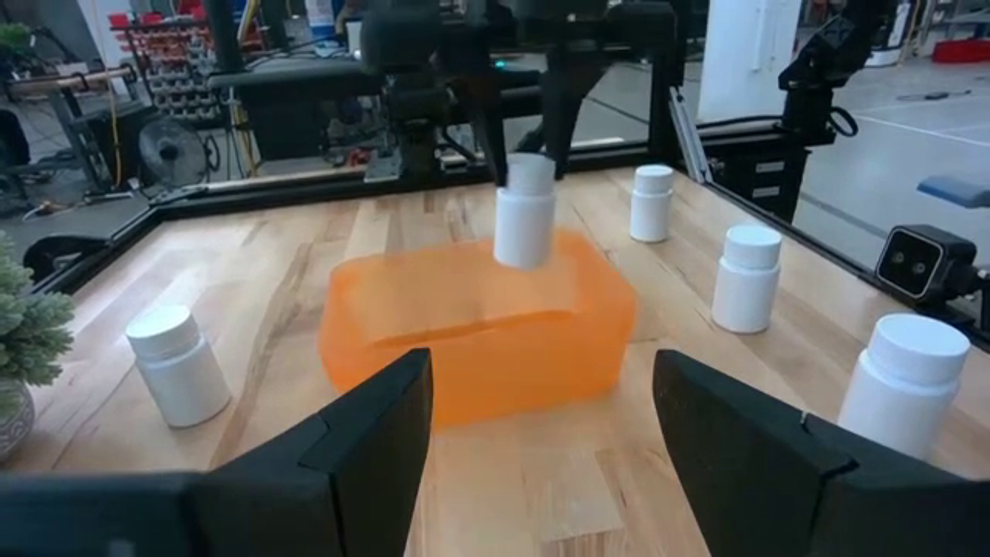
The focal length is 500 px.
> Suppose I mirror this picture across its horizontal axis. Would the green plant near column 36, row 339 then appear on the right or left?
left
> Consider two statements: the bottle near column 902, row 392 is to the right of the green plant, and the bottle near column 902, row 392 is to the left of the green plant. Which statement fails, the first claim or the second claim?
the second claim
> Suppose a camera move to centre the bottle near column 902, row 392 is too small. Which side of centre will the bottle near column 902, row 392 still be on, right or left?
right
